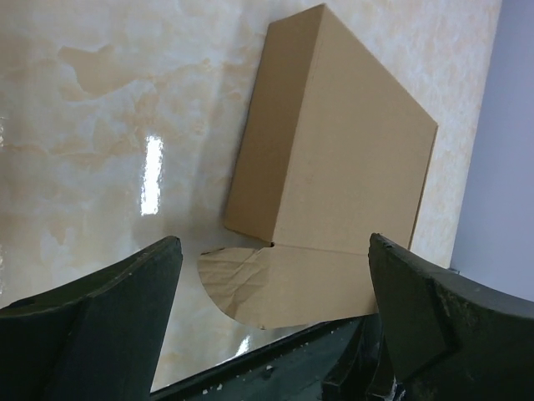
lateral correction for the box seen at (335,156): right
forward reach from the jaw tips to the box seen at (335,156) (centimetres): 12.4
